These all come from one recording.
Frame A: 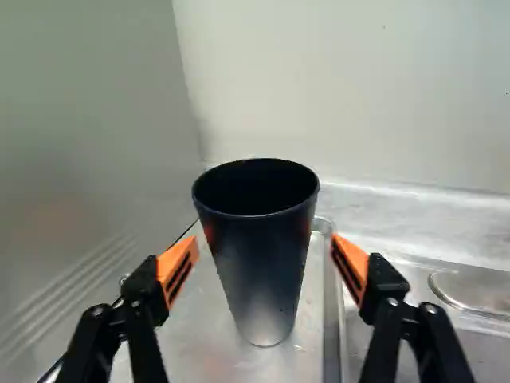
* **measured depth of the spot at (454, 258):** 28 cm
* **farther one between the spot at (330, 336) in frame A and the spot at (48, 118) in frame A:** the spot at (330, 336) in frame A
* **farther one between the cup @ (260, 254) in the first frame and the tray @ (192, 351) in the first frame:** the tray
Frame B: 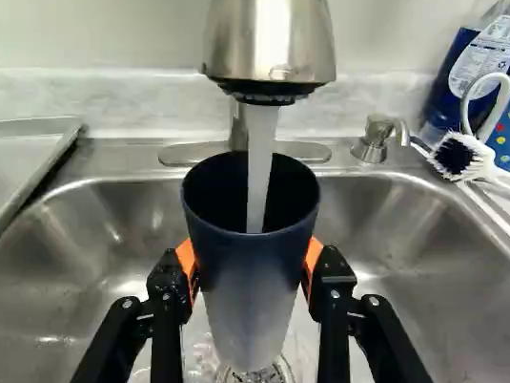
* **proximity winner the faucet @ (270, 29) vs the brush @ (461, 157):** the faucet
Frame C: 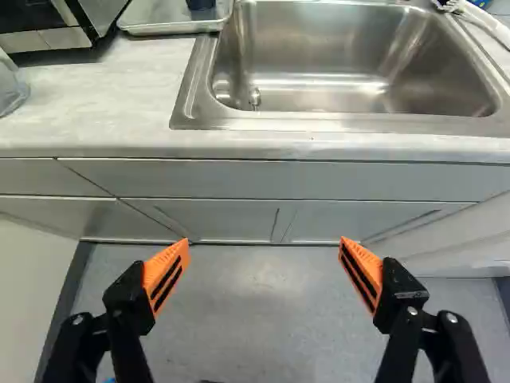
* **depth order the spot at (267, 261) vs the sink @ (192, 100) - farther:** the spot at (267, 261)
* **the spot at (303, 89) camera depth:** 63 cm
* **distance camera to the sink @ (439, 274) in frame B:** 32 cm
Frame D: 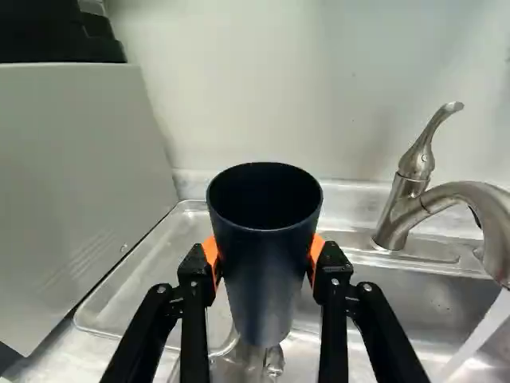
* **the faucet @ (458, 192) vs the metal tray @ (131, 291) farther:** the metal tray
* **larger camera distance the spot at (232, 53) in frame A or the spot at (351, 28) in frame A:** the spot at (232, 53) in frame A
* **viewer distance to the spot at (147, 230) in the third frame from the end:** 35 cm
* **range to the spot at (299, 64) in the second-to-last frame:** 61 cm
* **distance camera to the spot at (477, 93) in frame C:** 36 cm
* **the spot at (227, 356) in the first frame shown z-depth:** 18 cm
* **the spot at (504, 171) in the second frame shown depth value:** 30 cm
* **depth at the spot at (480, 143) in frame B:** 31 cm
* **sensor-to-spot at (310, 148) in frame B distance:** 37 cm
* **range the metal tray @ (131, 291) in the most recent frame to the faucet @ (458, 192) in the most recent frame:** 48 cm
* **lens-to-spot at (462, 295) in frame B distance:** 29 cm
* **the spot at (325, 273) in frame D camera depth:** 12 cm
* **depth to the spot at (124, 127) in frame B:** 38 cm
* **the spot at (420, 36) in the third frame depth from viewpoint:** 49 cm
